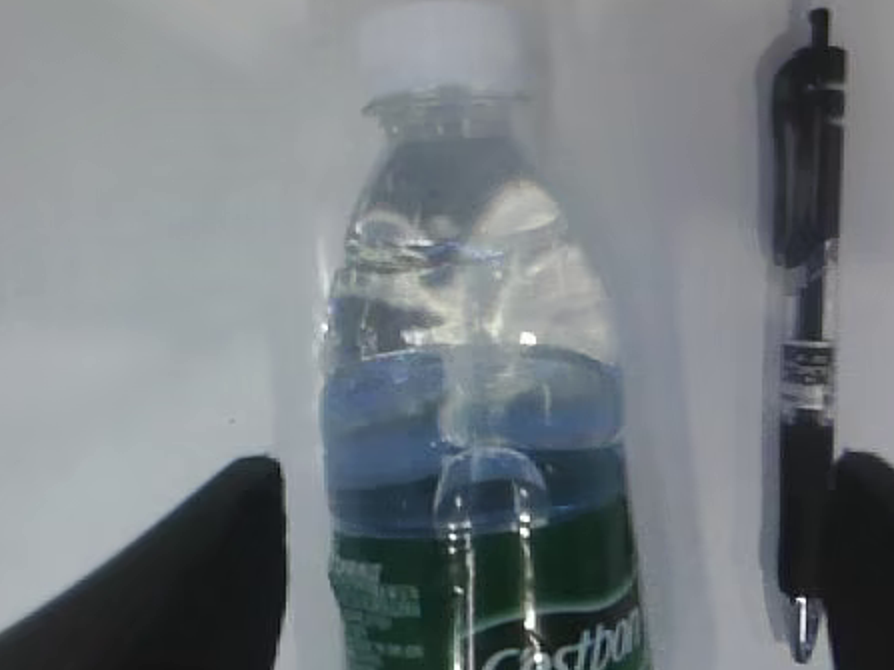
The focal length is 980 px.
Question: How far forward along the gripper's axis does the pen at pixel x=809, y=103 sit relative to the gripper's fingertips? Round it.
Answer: Approx. 0.12 metres

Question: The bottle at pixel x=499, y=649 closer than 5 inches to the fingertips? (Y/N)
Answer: Y

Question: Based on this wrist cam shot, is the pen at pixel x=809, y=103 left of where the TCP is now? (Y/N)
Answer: N

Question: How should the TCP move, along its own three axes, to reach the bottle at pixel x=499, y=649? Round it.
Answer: 0.01 metres left, 0.05 metres down, 0.03 metres forward

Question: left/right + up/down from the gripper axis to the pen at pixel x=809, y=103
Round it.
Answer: 0.06 metres right, 0.03 metres up

